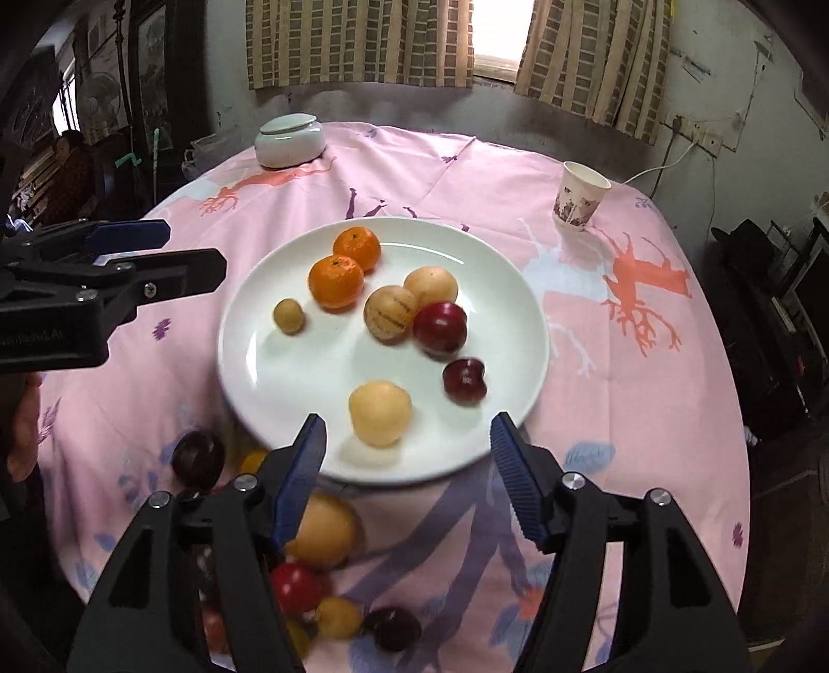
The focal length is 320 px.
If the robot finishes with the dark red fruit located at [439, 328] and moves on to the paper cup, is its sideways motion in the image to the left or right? right
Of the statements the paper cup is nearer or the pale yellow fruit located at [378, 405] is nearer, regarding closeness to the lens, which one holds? the pale yellow fruit is nearer
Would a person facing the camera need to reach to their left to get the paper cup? yes
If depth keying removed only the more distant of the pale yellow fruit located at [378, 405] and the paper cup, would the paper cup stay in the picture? no
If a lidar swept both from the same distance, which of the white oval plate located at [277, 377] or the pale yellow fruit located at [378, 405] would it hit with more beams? the white oval plate
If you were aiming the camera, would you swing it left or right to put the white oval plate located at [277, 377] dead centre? left
